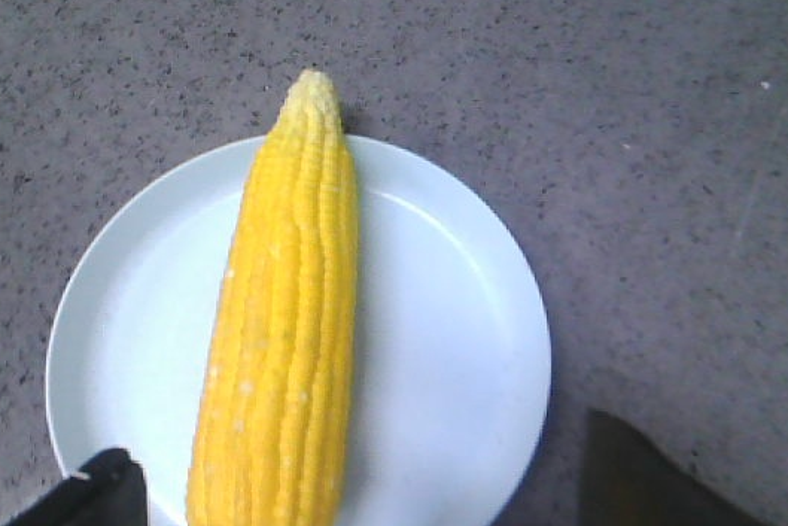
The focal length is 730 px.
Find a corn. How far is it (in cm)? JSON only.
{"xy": [265, 473], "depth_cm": 22.8}
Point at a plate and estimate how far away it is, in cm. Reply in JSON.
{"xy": [452, 336], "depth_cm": 28.4}
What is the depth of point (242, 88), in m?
0.329
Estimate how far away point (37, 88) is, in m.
0.334
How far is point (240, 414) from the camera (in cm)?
23.3
